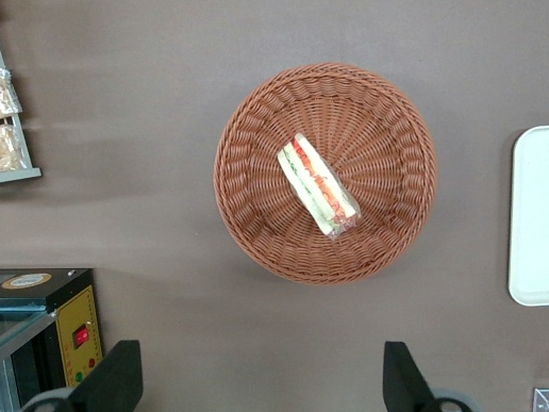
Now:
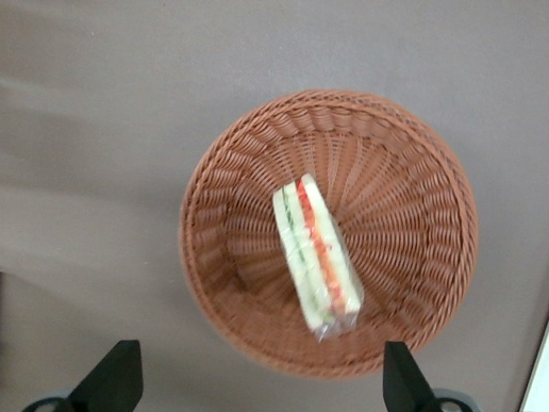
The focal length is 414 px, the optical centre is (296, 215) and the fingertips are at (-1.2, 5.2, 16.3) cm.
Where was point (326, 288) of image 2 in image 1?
[329, 205]
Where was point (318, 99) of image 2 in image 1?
[291, 76]
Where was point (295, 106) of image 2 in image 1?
[276, 86]
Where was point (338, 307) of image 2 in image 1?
[340, 215]
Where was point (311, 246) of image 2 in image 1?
[312, 181]
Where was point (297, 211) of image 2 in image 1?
[297, 161]
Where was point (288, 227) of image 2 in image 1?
[293, 173]
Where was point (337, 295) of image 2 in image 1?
[338, 208]
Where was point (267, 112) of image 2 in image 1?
[257, 95]
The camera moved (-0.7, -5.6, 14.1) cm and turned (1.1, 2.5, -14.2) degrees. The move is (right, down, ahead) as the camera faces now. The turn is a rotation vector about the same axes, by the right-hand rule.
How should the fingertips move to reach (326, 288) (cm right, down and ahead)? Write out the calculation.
Same point in image 1: (329, 205)
Lens distortion: small
With the camera's turn undone = (329, 205) rotated by (-1.1, -2.5, 14.2) degrees = (312, 219)
Disparity in y = 219 - 288 = -69 px
Pixels from centre = 219 - 215 = 4 px
Depth = (focal length * move down - pixels from centre * move ahead) / disparity = (414 * (-5.6) - 4 * 14.1) / (-69) = (-2318.4 - 56.4) / (-69) = -2374.8 / (-69) = 34.4 cm
Right of the camera = (x - centre x) * depth / focal length = (326 - 296) * 34.4 / 414 = 2.5 cm
Down from the camera = (y - centre y) * depth / focal length = (288 - 215) * 34.4 / 414 = 6.1 cm
From the fingertips = (right, down, depth) - fingertips = (2.5, 6.1, 34.4) - (-1.2, 5.2, 16.3) = (3.7, 0.9, 18.1) cm
Would the fingertips close on that exact spot? no
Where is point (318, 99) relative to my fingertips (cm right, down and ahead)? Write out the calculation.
Same point in image 1: (291, 76)
Lens distortion: small
With the camera's turn undone = (291, 76) rotated by (-1.1, -2.5, 14.2) degrees = (306, 86)
Disparity in y = 86 - 99 = -13 px
Pixels from centre = 86 - 215 = -129 px
Depth = (focal length * move down - pixels from centre * move ahead) / disparity = (414 * (-5.6) - (-129) * 14.1) / (-13) = (-2318.4 - (-1818.9)) / (-13) = -499.5 / (-13) = 38.4 cm
Right of the camera = (x - centre x) * depth / focal length = (318 - 296) * 38.4 / 414 = 2.0 cm
Down from the camera = (y - centre y) * depth / focal length = (99 - 215) * 38.4 / 414 = -10.8 cm
From the fingertips = (right, down, depth) - fingertips = (2.0, -10.8, 38.4) - (-1.2, 5.2, 16.3) = (3.2, -16.0, 22.1) cm
Would the fingertips close on that exact spot? no
